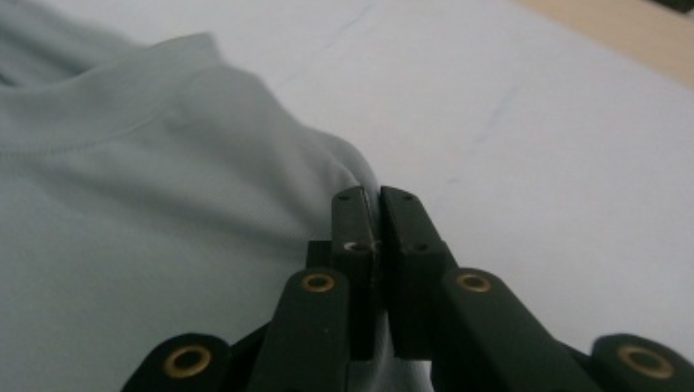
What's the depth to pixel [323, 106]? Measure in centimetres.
Depth: 15 centimetres.
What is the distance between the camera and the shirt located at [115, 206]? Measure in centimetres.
It's about 10 centimetres away.
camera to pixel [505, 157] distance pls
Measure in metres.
0.14 metres, roughly.
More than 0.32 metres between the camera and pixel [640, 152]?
no
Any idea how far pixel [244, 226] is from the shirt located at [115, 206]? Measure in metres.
It comes to 0.03 metres.
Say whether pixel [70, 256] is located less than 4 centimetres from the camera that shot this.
no
